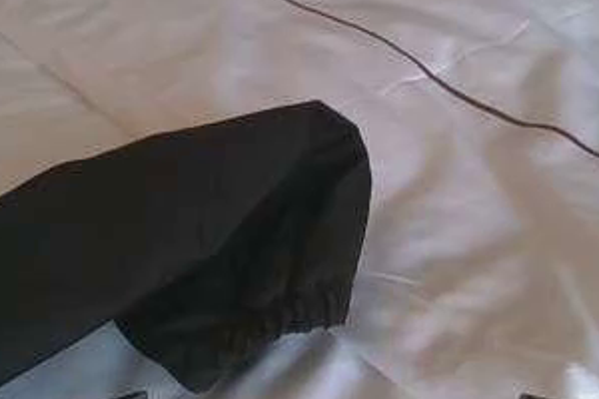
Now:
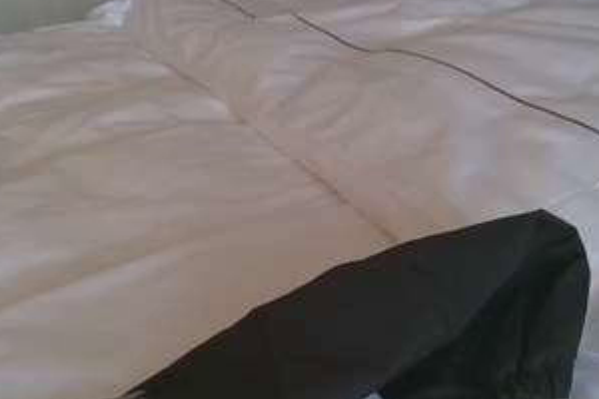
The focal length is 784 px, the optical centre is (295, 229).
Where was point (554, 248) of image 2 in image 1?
[330, 149]
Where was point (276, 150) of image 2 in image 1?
[18, 53]
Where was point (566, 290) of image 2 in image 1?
[344, 197]
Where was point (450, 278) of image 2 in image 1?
[206, 180]
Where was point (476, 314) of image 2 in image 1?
[238, 226]
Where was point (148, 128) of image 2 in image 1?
out of view
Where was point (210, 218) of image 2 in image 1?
out of view
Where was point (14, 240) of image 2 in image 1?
out of view
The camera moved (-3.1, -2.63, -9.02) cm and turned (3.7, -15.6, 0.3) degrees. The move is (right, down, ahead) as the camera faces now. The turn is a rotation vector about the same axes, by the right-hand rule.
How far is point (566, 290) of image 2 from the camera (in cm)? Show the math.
Match in image 1: (344, 197)
Lens distortion: small
Corrected for the turn = (344, 197) rotated by (-3.7, 15.6, -0.3) degrees = (568, 247)
Shift in y = 247 - 290 = -43 px
Pixels from centre = 247 - 229 = 18 px
Depth = (focal length × move down - pixels from centre × move ahead) / shift = (784 × (-2.63) - 18 × (-9.02)) / (-43) = (-2061.92 - (-162.36)) / (-43) = -1899.56 / (-43) = 44.2 cm
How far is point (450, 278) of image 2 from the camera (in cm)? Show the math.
Match in image 1: (206, 180)
Lens distortion: small
Corrected for the turn = (206, 180) rotated by (-3.7, 15.6, -0.3) degrees = (421, 231)
Shift in y = 231 - 278 = -47 px
Pixels from centre = 231 - 229 = 2 px
Depth = (focal length × move down - pixels from centre × move ahead) / shift = (784 × (-2.63) - 2 × (-9.02)) / (-47) = (-2061.92 - (-18.04)) / (-47) = -2043.88 / (-47) = 43.5 cm
